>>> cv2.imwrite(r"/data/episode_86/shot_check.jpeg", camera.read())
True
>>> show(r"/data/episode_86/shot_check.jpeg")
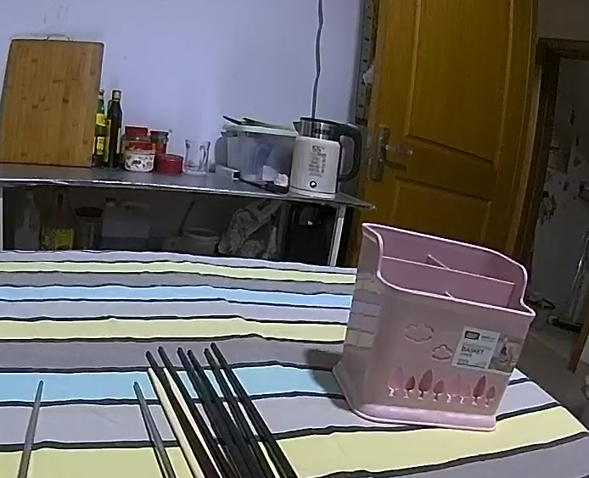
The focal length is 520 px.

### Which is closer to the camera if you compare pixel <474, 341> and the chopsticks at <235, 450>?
the chopsticks at <235, 450>

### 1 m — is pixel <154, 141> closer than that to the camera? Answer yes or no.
no

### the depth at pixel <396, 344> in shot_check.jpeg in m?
0.393 m

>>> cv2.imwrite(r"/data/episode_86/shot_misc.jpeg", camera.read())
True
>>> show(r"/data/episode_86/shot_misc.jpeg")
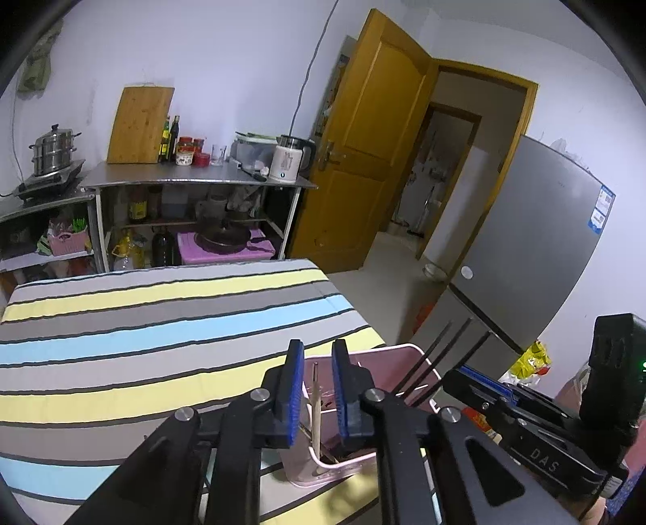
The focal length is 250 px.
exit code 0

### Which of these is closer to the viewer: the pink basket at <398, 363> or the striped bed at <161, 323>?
the pink basket

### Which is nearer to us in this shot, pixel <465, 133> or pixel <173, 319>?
pixel <173, 319>

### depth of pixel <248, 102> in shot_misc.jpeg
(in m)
1.151 m

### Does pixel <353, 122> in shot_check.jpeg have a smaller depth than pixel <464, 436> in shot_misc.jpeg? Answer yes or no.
no

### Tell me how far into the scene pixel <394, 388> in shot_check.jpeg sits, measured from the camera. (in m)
0.404 m

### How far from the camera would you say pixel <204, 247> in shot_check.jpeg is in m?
1.786 m

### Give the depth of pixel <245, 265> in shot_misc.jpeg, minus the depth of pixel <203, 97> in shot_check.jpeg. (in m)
-1.289 m

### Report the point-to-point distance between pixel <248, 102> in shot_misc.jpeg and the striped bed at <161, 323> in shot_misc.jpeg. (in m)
1.409 m

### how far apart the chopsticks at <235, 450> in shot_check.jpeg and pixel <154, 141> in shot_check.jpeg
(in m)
1.549 m

